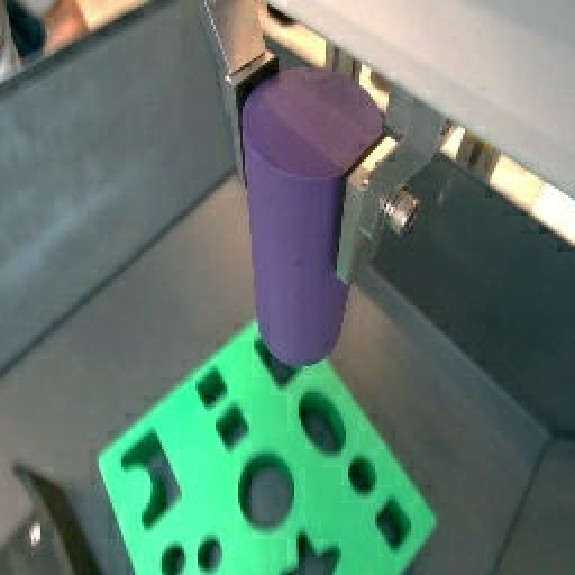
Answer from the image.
Of the spot at pixel (477, 41) and the spot at pixel (39, 445), which has the smaller depth?
Answer:
spot at pixel (477, 41)
Quick one: depth of the spot at pixel (461, 225) (cm)? Round it. Digits only.
Answer:
37
Guess how far the spot at pixel (560, 450) is from the lens. In cm, please. Round it. Digits only.
Answer:
37
Work out how far the spot at pixel (174, 324) is from the camera's viewpoint. In cm, please. Round it. Digits only.
Answer:
46
